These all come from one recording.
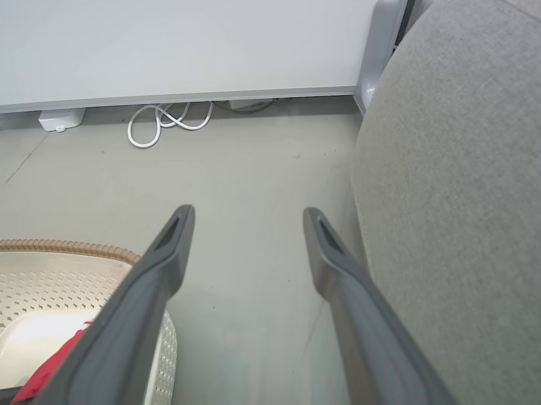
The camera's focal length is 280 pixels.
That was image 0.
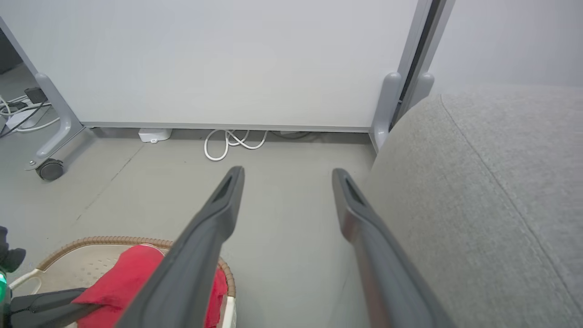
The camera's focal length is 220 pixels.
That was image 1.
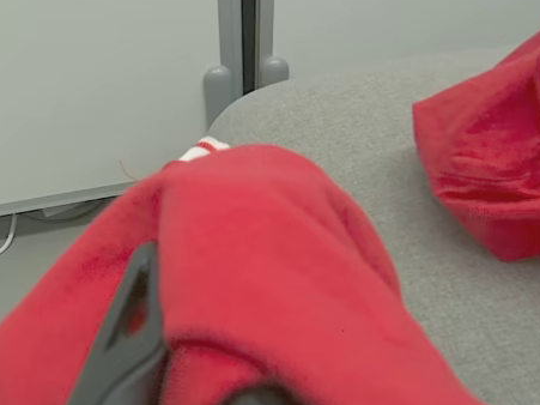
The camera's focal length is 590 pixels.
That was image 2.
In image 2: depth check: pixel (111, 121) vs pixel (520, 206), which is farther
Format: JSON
{"answer": "pixel (111, 121)"}

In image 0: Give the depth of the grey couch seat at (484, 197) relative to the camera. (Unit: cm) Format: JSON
{"answer_cm": 14.0}

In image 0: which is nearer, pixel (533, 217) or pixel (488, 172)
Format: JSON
{"answer": "pixel (533, 217)"}

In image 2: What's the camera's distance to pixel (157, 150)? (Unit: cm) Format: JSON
{"answer_cm": 85.5}

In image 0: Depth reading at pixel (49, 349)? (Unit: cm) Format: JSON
{"answer_cm": 32.6}

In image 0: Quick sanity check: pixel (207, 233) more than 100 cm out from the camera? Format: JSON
{"answer": false}

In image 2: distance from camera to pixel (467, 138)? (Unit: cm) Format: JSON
{"answer_cm": 29.5}

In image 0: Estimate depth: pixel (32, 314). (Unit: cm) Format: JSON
{"answer_cm": 34.0}

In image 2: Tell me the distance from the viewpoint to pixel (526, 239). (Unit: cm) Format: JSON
{"answer_cm": 29.8}

